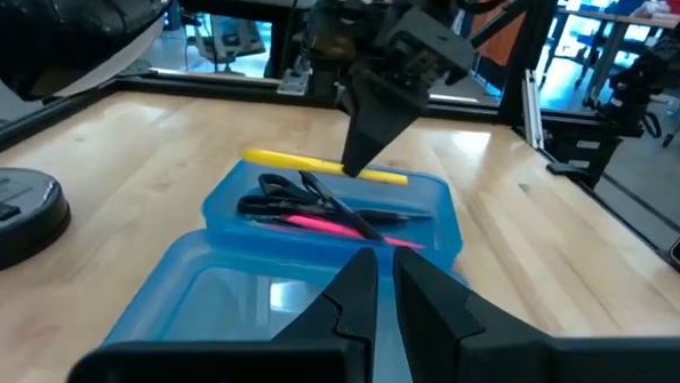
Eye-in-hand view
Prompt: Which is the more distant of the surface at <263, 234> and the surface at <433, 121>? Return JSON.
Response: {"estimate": "surface at <433, 121>"}

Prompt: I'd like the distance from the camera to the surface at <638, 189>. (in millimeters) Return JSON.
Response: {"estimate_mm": 2128}

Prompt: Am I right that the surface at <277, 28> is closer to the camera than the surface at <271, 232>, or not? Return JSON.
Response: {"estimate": false}

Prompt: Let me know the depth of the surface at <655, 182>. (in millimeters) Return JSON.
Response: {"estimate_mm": 2242}

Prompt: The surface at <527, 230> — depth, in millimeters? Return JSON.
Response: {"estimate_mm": 380}

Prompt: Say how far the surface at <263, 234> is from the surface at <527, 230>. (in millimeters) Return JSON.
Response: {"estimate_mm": 270}

